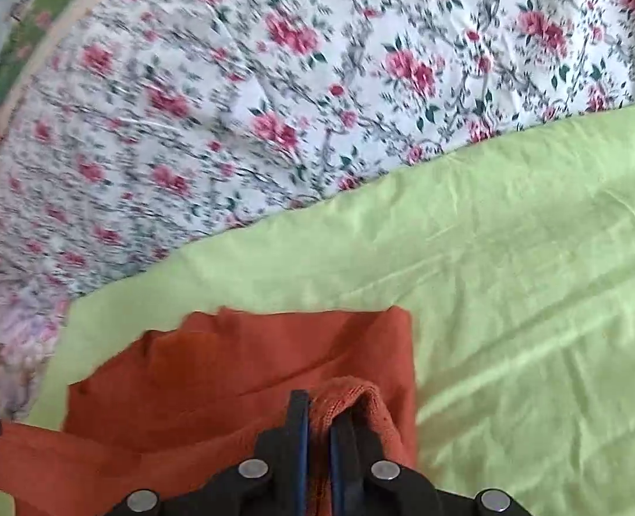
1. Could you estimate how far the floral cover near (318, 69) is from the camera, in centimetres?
32.3
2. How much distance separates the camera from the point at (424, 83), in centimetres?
31.5
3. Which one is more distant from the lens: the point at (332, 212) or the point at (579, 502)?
point at (332, 212)
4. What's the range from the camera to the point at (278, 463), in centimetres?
7.6
